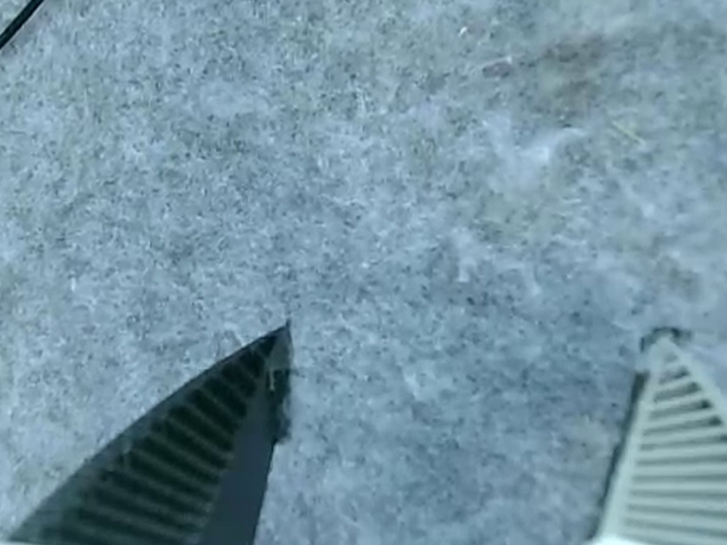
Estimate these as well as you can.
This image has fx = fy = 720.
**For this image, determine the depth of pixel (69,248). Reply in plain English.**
Pixel (69,248) appears at a camera distance of 6.6 in.

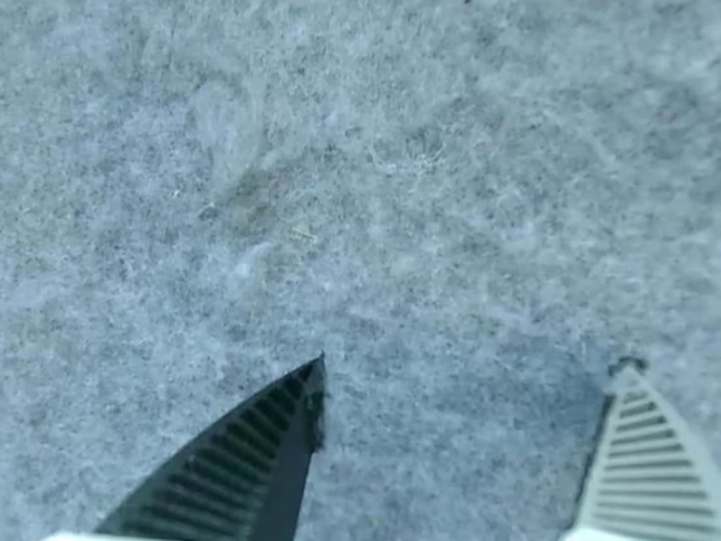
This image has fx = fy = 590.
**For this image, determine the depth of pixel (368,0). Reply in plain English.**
Pixel (368,0) appears at a camera distance of 5.5 in.

